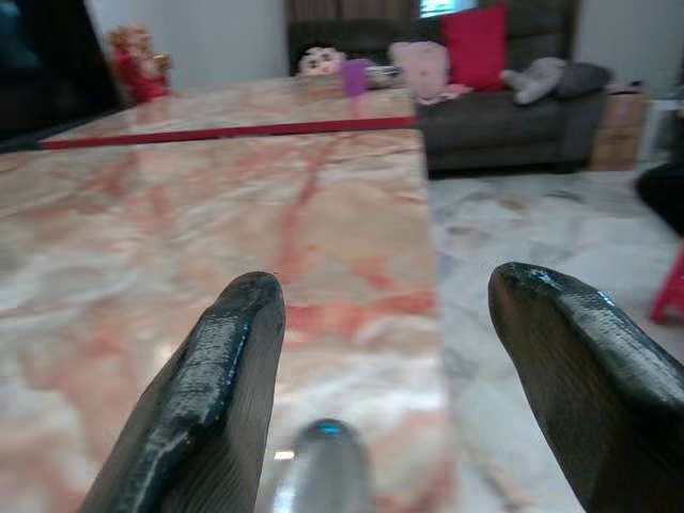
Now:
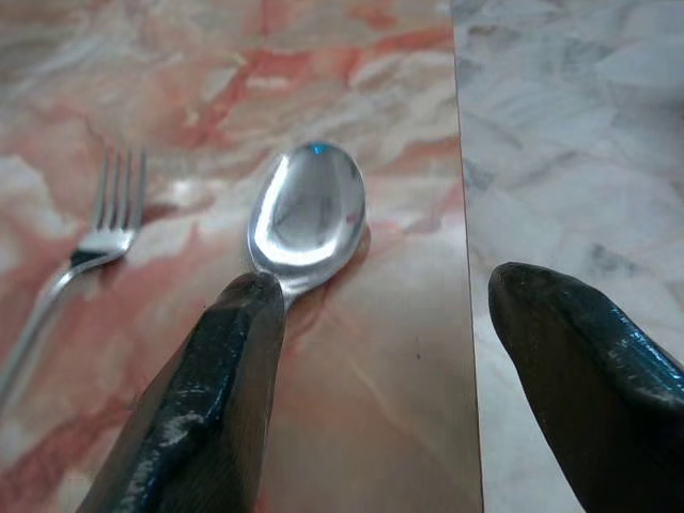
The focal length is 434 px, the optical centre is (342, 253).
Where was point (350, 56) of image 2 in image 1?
[354, 314]
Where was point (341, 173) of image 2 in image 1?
[353, 456]
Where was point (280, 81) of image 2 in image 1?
[295, 334]
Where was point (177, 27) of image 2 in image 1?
[209, 267]
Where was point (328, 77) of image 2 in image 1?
[336, 334]
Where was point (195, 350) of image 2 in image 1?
on the gripper
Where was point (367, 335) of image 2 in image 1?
out of view
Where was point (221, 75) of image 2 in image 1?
hidden
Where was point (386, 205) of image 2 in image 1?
[389, 479]
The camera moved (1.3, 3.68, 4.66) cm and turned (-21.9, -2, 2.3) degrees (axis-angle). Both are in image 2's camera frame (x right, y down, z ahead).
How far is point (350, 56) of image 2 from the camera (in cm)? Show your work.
Same point in image 1: (354, 314)
Lens distortion: small
Without the rotation = (354, 314) rotated by (21.9, 2, -2.3) degrees = (369, 145)
Disparity in y = 145 - 56 = 89 px
Pixels from centre = 145 - 253 = -108 px
Depth = (focal length × move down - pixels from centre × move ahead) / disparity = (434 × 3.68 - (-108) × 4.66) / 89 = (1597.12 - (-503.28)) / 89 = 2100.4 / 89 = 23.6 cm
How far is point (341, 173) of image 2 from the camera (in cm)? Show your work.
Same point in image 1: (353, 456)
Lens distortion: small
Without the rotation = (353, 456) rotated by (21.9, 2, -2.3) degrees = (371, 276)
Disparity in y = 276 - 173 = 103 px
Pixels from centre = 276 - 253 = 23 px
Depth = (focal length × move down - pixels from centre × move ahead) / disparity = (434 × 3.68 - 23 × 4.66) / 103 = (1597.12 - 107.18) / 103 = 1489.94 / 103 = 14.5 cm
